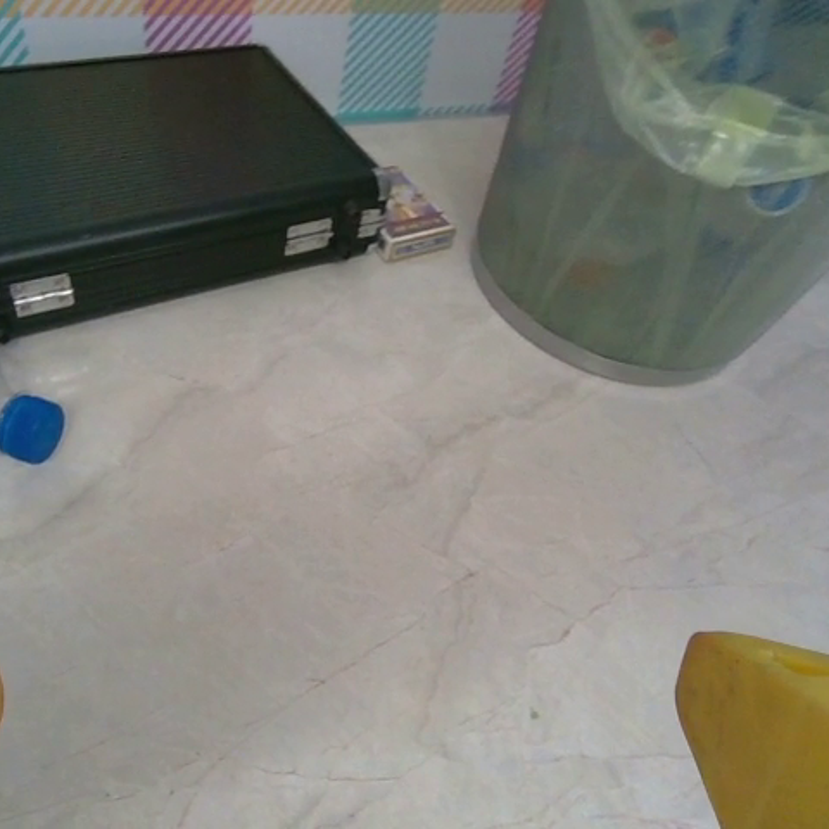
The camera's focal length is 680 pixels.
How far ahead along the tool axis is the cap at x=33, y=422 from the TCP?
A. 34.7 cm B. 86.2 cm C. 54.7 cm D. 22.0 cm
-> D
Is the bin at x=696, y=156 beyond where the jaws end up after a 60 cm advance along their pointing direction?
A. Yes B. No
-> B
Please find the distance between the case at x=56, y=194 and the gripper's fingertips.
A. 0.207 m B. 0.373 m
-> B
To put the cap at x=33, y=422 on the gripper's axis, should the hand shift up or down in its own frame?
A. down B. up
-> A
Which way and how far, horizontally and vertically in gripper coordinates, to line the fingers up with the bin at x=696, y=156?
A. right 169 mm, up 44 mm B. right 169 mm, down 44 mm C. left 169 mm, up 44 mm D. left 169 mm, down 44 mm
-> A
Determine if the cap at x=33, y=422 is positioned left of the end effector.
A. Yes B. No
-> A
